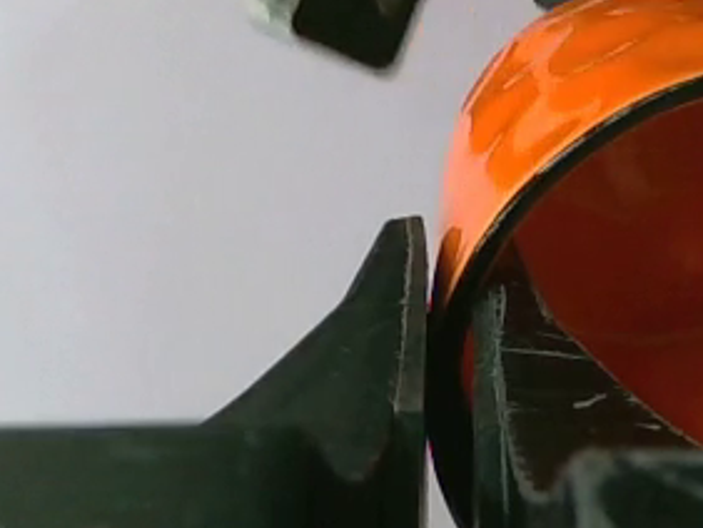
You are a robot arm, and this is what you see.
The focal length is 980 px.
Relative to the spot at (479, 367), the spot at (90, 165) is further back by 46.7 centimeters.
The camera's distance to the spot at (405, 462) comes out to 7.1 centimeters.
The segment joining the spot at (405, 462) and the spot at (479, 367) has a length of 2.6 centimeters.
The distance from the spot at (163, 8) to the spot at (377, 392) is 52.2 centimeters.
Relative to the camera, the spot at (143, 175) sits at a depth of 57.1 centimeters.
